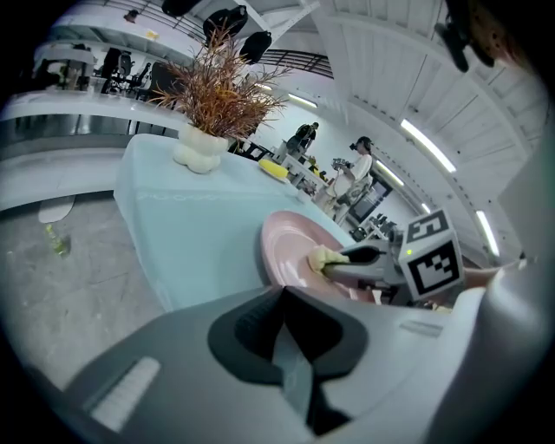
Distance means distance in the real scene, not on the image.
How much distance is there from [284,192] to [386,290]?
432mm

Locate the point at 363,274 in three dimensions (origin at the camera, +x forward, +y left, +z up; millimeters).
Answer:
(152, -110, -71)

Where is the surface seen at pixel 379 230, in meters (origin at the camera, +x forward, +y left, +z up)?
(3.528, -3.044, -0.261)

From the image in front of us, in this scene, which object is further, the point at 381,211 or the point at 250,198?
the point at 381,211

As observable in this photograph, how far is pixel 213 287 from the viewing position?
0.355 feet

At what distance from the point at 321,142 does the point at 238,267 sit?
4.82m

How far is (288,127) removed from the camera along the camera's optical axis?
407.9 cm

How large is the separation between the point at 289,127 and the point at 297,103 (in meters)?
0.99

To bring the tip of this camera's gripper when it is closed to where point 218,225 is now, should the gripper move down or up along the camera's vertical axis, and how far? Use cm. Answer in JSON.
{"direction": "up", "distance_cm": 4.8}

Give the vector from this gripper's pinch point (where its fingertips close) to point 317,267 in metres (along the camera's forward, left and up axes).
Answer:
(0.092, -0.050, -0.021)

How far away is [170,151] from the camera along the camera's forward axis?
8.89 inches

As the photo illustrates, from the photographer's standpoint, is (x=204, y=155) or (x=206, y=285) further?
(x=204, y=155)

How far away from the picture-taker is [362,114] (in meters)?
2.54

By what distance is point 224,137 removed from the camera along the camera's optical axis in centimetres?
23.5

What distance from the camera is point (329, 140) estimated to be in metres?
3.79

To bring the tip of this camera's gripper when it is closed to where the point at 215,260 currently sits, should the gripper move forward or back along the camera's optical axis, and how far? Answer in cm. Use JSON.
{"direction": "forward", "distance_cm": 2.1}

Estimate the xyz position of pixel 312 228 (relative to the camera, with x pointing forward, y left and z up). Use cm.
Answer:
(30.8, -7.4, -1.6)

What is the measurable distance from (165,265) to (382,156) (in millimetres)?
5758

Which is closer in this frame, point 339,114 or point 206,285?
point 206,285

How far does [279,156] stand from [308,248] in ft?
13.88

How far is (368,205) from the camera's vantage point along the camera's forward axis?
4489 millimetres

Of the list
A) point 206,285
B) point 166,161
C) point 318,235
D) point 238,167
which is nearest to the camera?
point 206,285

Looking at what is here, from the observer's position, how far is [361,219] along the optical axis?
15.331ft

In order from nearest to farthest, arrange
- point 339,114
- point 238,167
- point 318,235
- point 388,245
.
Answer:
1. point 388,245
2. point 318,235
3. point 238,167
4. point 339,114

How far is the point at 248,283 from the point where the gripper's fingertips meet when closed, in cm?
5.4

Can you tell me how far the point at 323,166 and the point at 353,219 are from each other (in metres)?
2.42

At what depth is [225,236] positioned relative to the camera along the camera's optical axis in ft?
0.54
